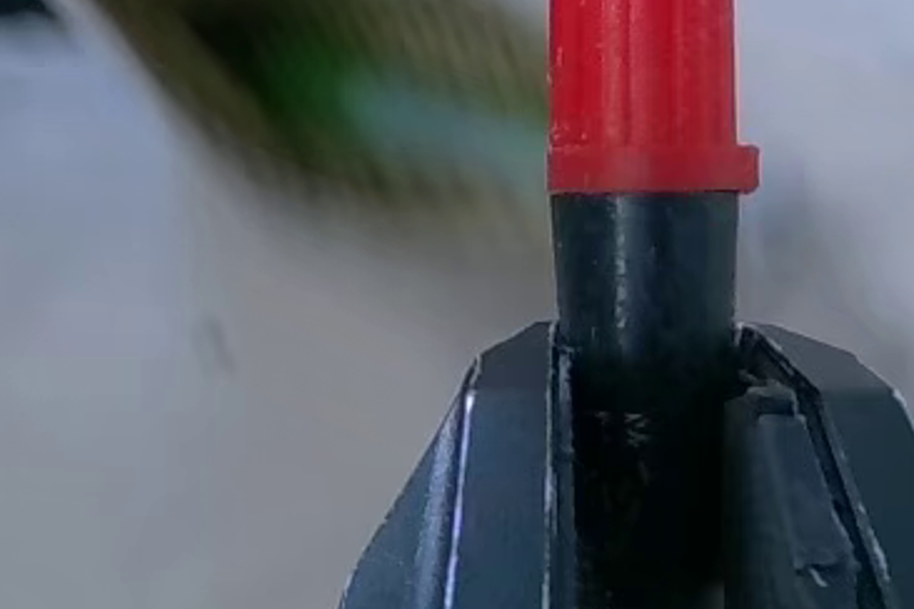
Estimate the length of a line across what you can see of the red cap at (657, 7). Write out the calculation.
True span ≈ 1.7 cm
Edge pixels: (550, 7), (732, 7)
Span in the image = 732 - 550 = 182 px
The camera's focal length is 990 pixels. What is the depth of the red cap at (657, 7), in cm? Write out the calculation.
Distance from the camera = focal length * true span / span in the image = 990 * 1.7 / 182 = 9.2 cm
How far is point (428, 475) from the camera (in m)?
0.072
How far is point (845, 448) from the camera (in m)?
0.071
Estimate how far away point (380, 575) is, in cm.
6.5
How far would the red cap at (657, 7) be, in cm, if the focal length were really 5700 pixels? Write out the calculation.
Distance from the camera = focal length * true span / span in the image = 5700 * 1.7 / 182 = 53.2 cm
